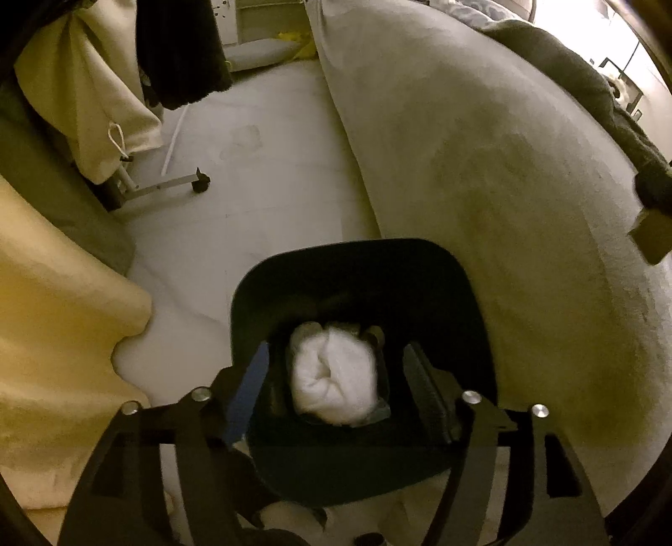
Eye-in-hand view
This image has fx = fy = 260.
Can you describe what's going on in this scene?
A gripper is held over a dark bin with a white, bundled-up soft item in it. The bin stands on a pale floor beside a large piece of furniture draped in greyish fabric. On the other side, clothes or cloths hang near a stand with a small black caster.

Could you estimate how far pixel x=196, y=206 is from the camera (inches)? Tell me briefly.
Approximately 22.0 inches.

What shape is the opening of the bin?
A square with rounded corners

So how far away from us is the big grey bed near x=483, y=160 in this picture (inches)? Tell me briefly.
7.6 inches, roughly.

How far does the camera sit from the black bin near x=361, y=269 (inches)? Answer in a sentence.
It's roughly 10.9 inches from the lens.

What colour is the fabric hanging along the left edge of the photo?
The fabric along the left edge is pale yellow.

